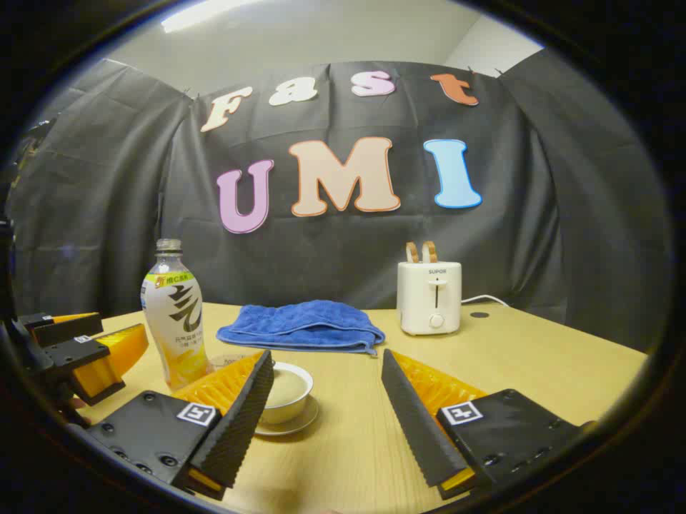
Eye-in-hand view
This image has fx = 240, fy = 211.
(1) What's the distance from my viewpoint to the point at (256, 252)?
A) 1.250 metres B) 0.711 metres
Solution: B
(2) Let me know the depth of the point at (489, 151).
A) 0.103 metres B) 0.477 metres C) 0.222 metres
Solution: B
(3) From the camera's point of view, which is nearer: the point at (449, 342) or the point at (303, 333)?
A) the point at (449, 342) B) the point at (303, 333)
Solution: A
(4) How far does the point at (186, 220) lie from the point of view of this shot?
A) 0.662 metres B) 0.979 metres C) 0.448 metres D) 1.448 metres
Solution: A
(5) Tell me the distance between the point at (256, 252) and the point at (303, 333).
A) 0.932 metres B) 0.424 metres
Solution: B
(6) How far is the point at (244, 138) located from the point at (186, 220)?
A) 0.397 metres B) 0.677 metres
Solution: A
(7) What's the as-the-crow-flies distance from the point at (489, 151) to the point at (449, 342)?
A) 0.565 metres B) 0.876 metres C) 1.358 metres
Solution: A
